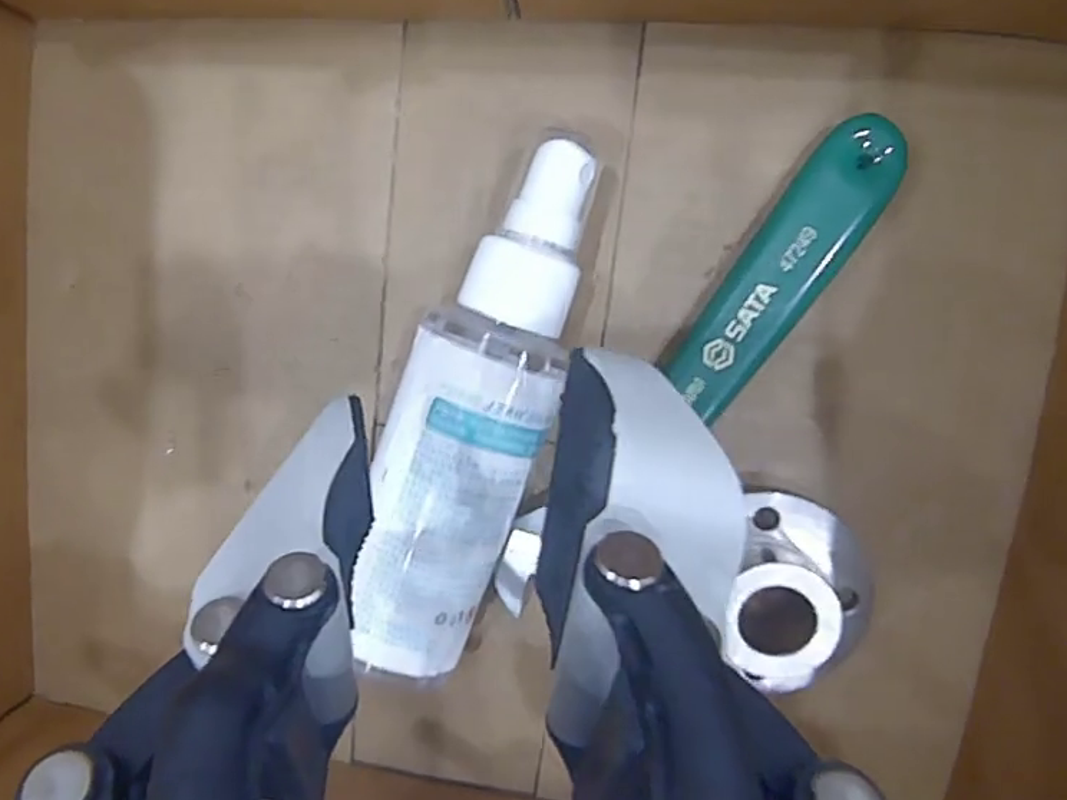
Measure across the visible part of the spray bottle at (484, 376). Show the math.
Real size ≈ 13.4 cm
Edges: (380, 673), (569, 137)
Size in the image = √((569 − 380)² + (673 − 137)²) = 568 px
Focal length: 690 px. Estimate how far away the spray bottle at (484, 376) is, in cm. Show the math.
Distance = focal length × real size / size in the image = 690 × 13.4 / 568 = 16.3 cm
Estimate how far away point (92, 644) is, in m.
0.23
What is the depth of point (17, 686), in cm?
22.7
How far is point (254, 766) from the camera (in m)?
0.07
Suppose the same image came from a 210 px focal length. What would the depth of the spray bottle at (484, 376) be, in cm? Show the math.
Distance = focal length × real size / size in the image = 210 × 13.4 / 568 = 5.0 cm
